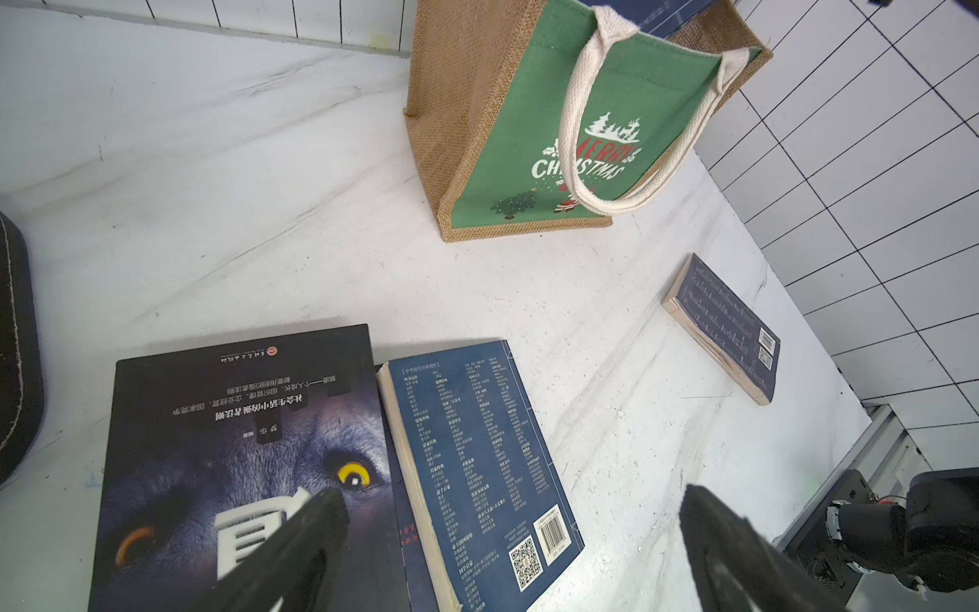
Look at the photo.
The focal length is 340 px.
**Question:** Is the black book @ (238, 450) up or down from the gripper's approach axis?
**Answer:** Shift down.

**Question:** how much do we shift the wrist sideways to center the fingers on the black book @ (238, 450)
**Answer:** 16 centimeters left, more or less.

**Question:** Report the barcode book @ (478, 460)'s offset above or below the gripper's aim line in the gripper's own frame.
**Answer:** You'd move 12 centimeters down.

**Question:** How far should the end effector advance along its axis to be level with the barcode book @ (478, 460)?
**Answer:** Still 12 centimeters.

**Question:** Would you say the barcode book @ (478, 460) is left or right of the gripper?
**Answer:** My answer: left.

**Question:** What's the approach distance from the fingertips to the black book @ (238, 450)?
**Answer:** Approx. 9 centimeters.

